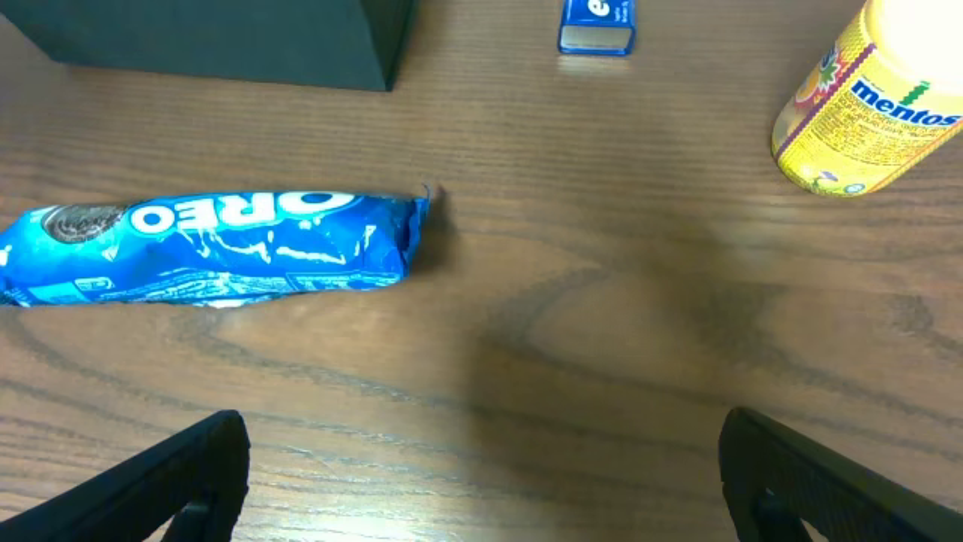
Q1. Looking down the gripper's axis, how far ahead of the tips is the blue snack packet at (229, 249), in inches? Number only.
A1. 3.8

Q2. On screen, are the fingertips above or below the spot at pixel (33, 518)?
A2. above

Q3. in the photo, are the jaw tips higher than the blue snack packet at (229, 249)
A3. no

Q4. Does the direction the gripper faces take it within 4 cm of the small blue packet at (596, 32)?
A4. no

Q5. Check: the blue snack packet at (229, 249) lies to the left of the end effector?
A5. yes

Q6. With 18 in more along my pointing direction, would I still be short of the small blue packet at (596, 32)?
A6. no

